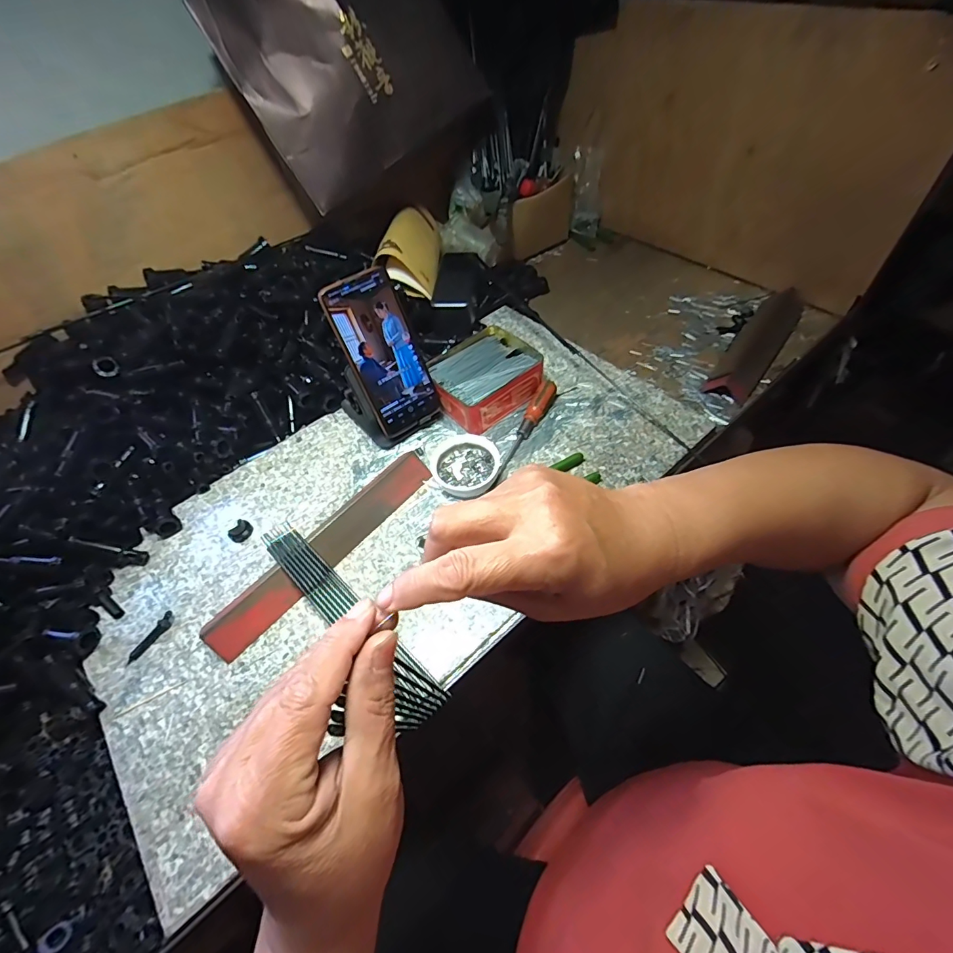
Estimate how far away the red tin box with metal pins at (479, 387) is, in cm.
56.4
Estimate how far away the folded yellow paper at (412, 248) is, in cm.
68.0
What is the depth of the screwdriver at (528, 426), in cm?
52.1
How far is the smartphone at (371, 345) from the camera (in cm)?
49.7
